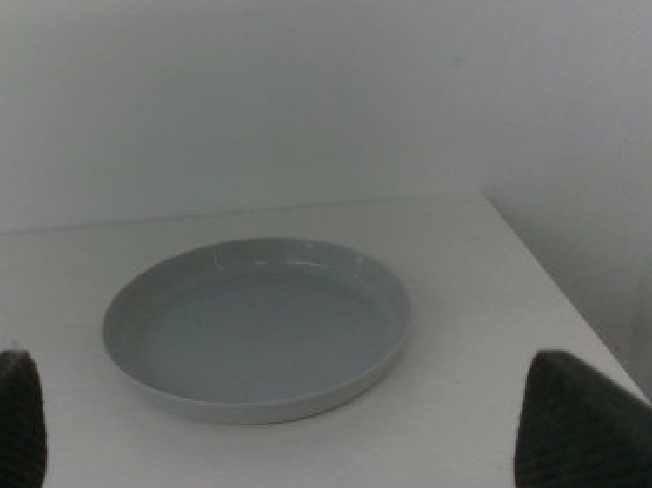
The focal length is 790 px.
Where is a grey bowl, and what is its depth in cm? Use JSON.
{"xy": [258, 325], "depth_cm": 49.1}
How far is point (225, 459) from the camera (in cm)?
39.2
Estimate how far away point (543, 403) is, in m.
0.109
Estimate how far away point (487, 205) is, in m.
0.642
